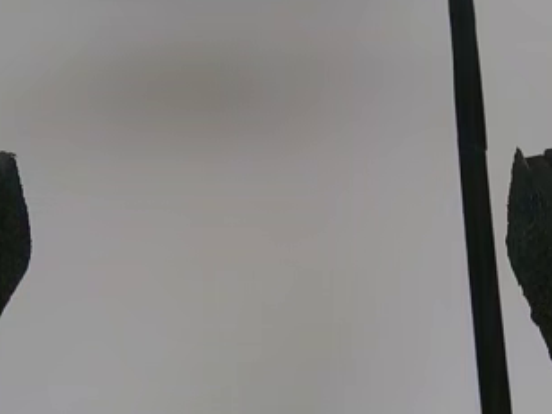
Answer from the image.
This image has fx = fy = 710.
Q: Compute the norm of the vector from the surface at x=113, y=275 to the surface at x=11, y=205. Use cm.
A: 33.8
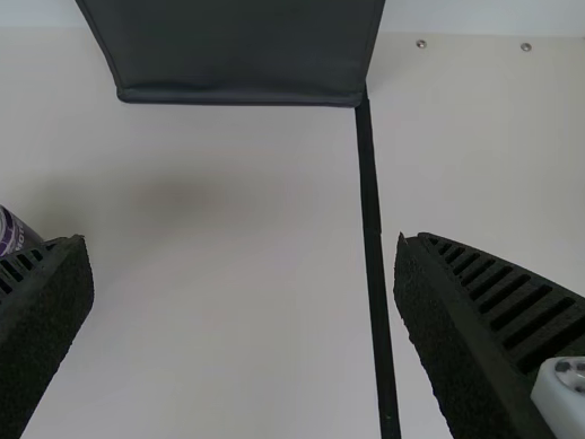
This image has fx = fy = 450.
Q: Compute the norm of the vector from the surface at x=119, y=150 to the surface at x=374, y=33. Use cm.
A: 30.2
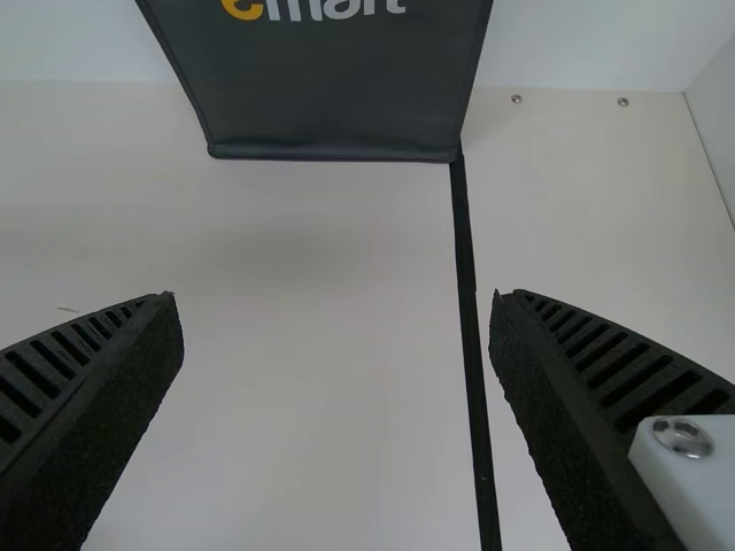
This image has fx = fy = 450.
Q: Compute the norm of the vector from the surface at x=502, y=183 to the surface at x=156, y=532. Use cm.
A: 48.5
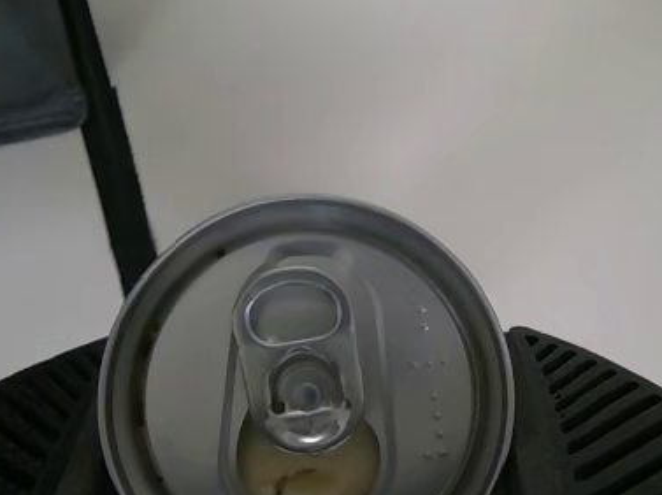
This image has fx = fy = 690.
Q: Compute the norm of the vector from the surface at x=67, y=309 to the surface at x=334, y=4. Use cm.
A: 17.3
